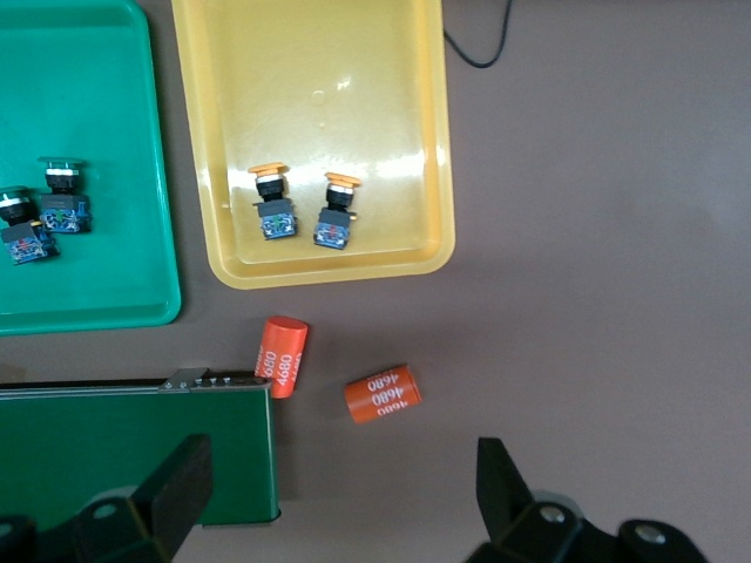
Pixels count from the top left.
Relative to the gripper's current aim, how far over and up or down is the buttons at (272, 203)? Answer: left 97 mm, up 107 mm
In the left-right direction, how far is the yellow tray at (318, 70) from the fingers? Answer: left 50 mm
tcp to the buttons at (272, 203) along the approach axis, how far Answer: 328 mm
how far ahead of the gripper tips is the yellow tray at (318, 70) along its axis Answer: 351 mm
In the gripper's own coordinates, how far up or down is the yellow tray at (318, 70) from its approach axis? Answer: up 248 mm
